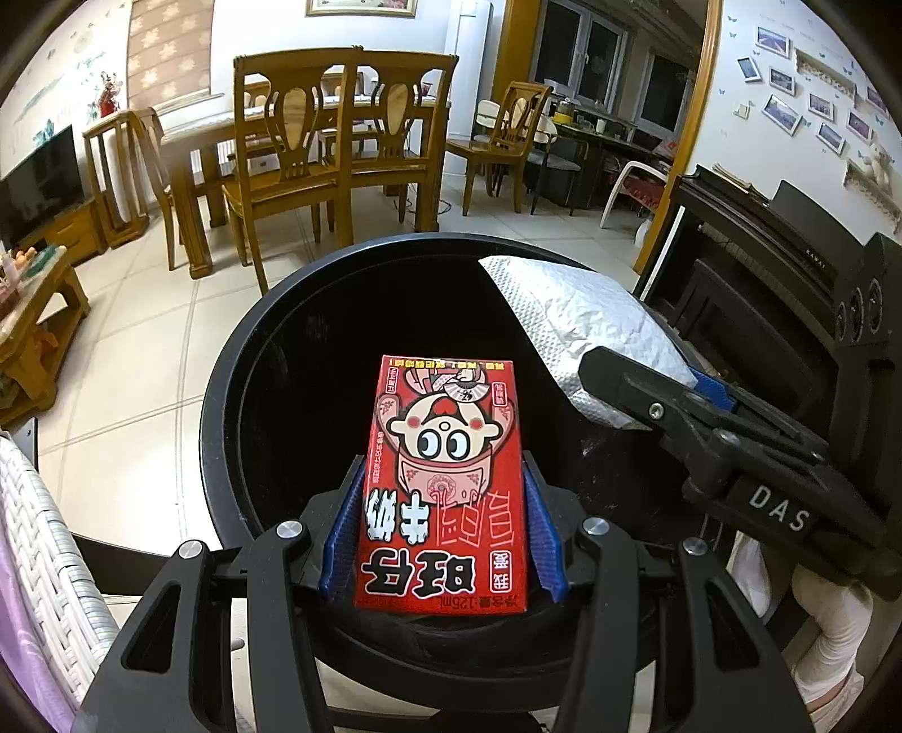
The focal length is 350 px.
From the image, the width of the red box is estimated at 48 millimeters.
